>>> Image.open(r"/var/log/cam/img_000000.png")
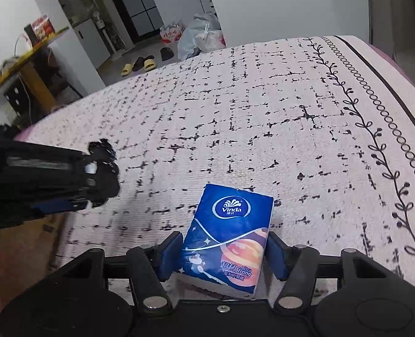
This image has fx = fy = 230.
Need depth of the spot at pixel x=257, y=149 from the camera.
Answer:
About 21.9 cm from the camera.
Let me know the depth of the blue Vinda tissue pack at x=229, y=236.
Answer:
It's about 11.9 cm away.
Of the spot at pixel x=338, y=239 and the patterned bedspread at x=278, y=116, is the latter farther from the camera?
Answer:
Yep.
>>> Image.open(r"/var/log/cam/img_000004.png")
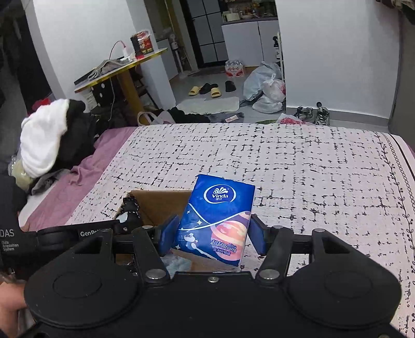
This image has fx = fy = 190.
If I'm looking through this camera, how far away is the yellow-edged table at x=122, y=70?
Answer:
65.7 cm from the camera.
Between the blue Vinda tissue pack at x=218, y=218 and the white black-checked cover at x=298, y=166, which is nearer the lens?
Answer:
the blue Vinda tissue pack
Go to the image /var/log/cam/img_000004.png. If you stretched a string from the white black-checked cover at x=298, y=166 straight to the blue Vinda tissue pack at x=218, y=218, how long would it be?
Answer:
About 31.8 cm.
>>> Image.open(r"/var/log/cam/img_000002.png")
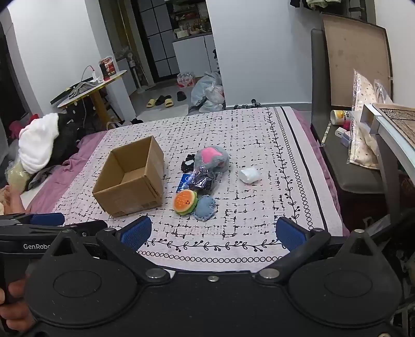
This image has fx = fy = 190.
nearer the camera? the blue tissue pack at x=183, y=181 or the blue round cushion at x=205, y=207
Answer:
I'd say the blue round cushion.
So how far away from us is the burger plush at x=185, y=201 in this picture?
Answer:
It's about 41.9 cm away.
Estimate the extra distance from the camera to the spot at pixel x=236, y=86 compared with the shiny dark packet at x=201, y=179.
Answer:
Just about 111.3 cm.
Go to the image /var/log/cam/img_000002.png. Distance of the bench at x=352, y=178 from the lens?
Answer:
It's 42.6 cm away.
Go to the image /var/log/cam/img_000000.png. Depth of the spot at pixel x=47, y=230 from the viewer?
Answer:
Depth: 20.0 cm.
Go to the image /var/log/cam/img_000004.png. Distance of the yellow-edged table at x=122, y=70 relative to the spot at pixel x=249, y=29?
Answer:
roughly 198.7 cm
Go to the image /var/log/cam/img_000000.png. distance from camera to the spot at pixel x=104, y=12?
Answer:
Maybe 233.6 cm.
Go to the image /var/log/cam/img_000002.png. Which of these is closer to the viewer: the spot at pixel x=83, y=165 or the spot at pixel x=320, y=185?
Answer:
The spot at pixel x=320, y=185 is closer to the camera.
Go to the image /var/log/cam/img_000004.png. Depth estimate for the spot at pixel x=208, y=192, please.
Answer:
It's 13.5 cm away.
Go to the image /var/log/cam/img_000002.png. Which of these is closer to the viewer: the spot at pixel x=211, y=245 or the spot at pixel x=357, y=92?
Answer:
Pretty sure it's the spot at pixel x=211, y=245.
